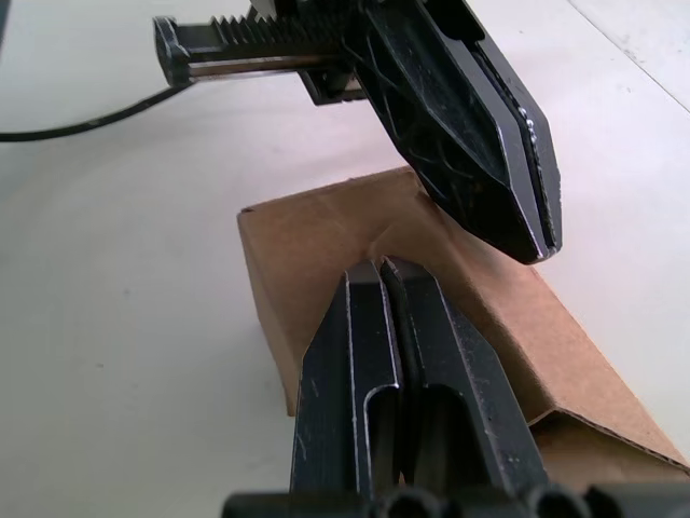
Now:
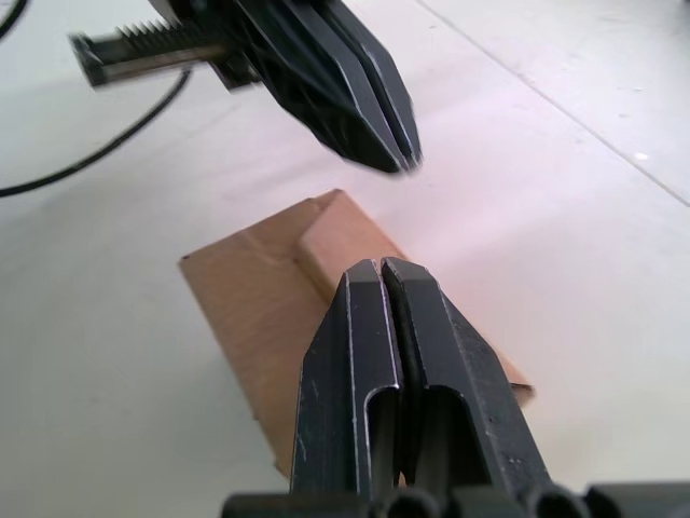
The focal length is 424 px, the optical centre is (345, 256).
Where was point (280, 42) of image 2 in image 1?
moved
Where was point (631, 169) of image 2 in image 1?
out of view
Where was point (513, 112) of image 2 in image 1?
[616, 95]
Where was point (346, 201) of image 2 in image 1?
hidden
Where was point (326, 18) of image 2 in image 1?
moved
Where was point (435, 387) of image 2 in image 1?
on the gripper
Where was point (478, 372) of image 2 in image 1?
on the gripper
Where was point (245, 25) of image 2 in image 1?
moved
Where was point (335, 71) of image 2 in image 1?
moved
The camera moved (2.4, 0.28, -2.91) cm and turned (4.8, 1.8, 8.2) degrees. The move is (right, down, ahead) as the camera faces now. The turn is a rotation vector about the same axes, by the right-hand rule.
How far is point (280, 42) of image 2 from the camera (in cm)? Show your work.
Match in image 1: it moved, so can't triangulate
Depth ≈ 11.4 cm
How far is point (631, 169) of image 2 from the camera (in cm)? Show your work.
Match in image 1: out of view, so can't triangulate
Depth ≈ 25.2 cm
